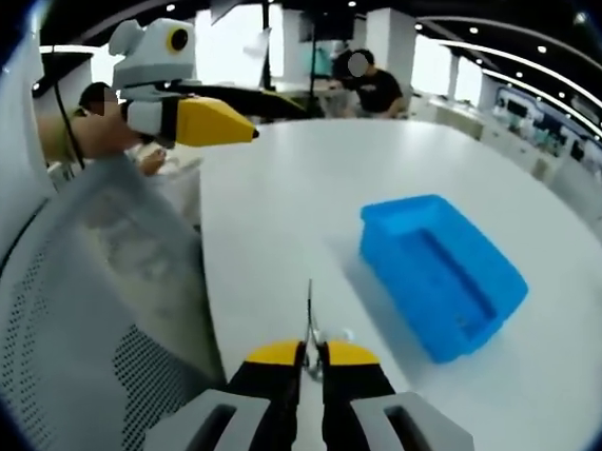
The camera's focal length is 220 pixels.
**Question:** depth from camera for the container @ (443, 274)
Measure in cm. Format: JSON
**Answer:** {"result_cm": 21.0}

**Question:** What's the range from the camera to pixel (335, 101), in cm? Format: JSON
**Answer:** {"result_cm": 199.2}

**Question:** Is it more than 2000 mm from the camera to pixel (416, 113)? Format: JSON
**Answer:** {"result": true}

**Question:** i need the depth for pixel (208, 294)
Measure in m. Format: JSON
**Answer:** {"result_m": 0.203}

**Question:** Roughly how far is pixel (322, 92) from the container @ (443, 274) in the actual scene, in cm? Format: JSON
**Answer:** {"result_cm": 216.0}

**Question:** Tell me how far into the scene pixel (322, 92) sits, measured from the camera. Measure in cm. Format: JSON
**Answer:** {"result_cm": 189.2}

